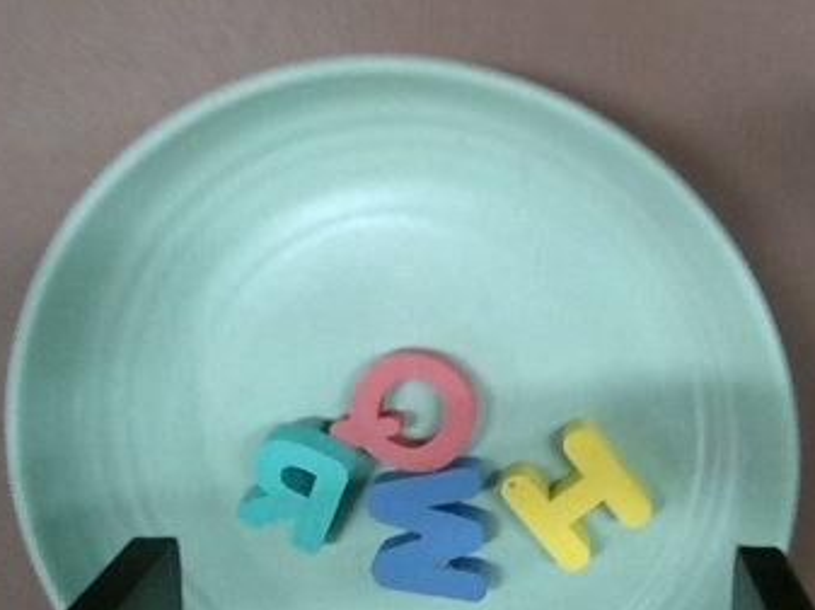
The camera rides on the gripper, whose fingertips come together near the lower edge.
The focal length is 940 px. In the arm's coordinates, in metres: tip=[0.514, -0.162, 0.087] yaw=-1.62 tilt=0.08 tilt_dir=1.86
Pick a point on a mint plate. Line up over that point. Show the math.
Mint plate: at (124, 277)
Going straight down, the gripper lands at: (505, 430)
Error right in the image ≈ -0.100 m
Error up in the image ≈ 0.044 m
Image right, in the arm's axes = (cos(yaw), sin(yaw)) = (cos(-1.62), sin(-1.62)) = (-0.049, -0.999)
Image up, in the arm's axes = (-sin(yaw), cos(yaw)) = (0.999, -0.049)
Move = error right × image right + error up × image up = -0.100 × (-0.049, -0.999) + 0.044 × (0.999, -0.049) = (0.049, 0.098) m
Target = tip + move = (0.514, -0.162) + (0.049, 0.098) = (0.563, -0.064) m
Distance to move = √(0.049² + 0.098²) = 0.110 m
Lined up to begin with (within 0.02 m)? 0.110 ≥ 0.02, so no
